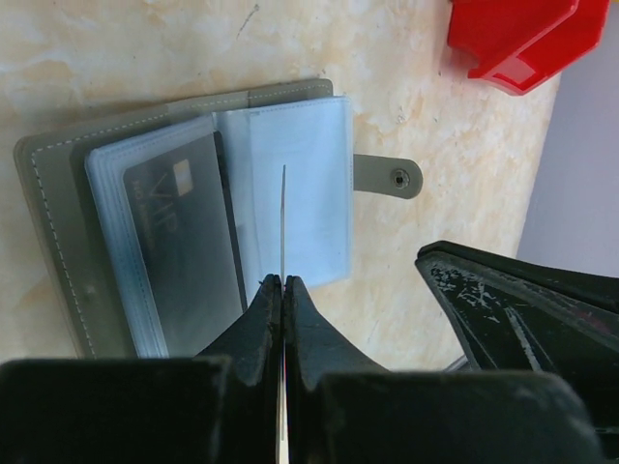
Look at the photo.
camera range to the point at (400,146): 29.8 cm
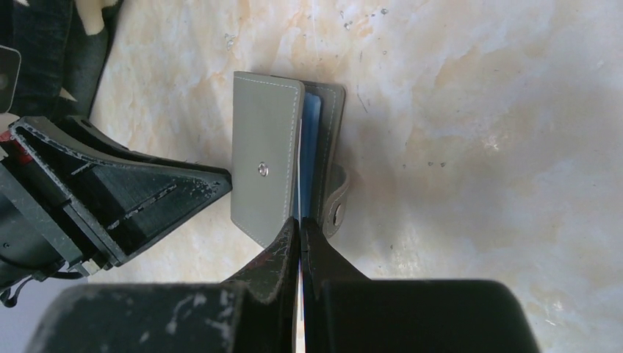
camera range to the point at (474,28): 12.4 cm
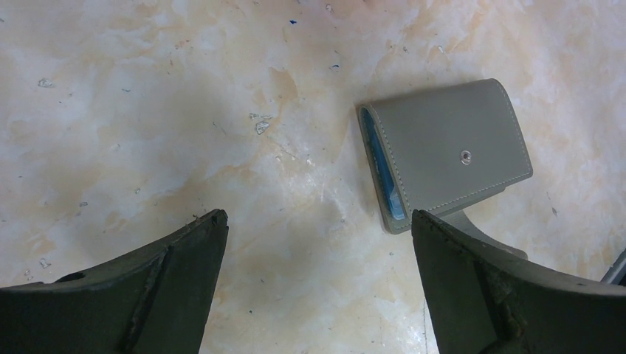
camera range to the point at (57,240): 13.8 cm
